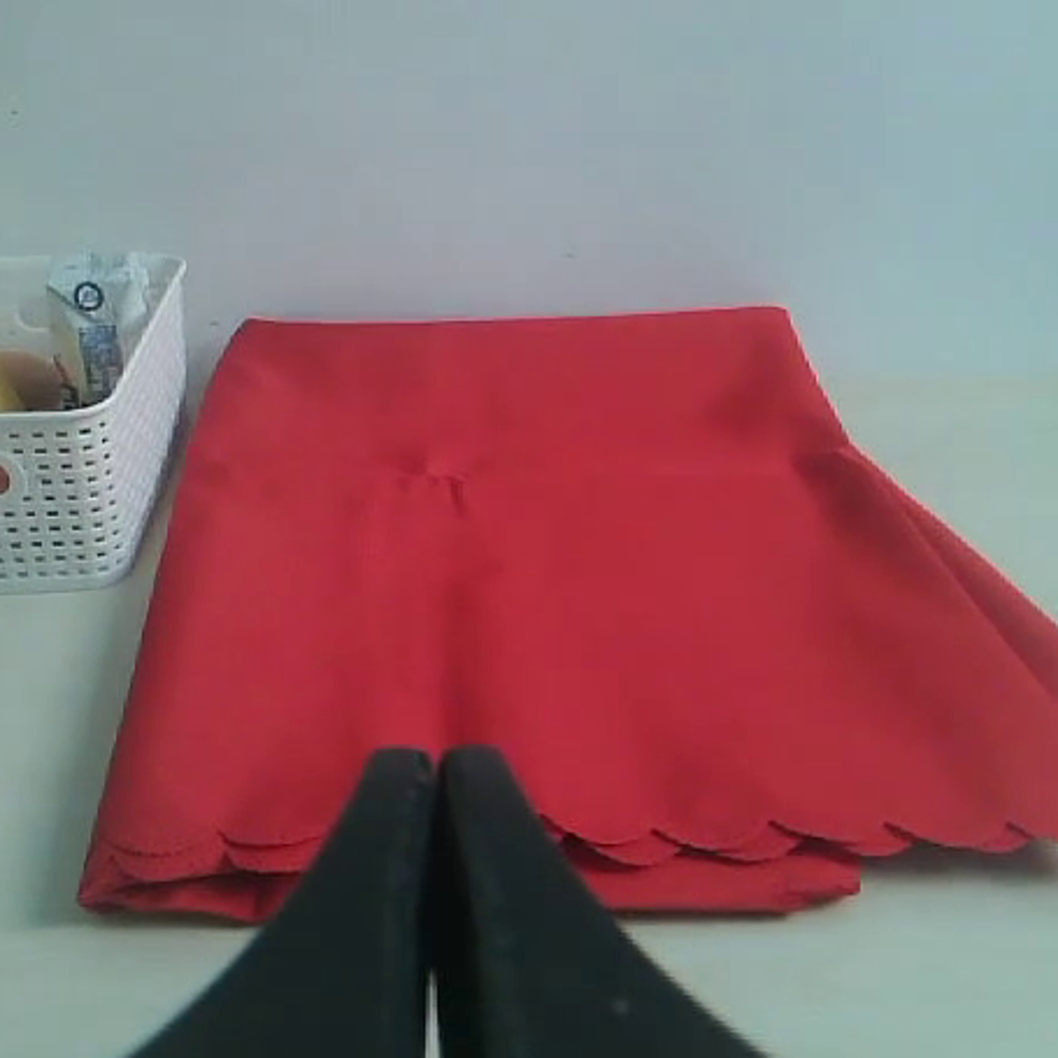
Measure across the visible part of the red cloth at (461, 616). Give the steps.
Actual span ≈ 34.7 cm
Edges: (146, 623), (1034, 604)
Span in pixels = sqrt((1034 - 146)^2 + (623 - 604)^2) = 888 px
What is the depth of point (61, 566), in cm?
49.7
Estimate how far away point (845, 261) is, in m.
0.660
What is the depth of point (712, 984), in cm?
32.4
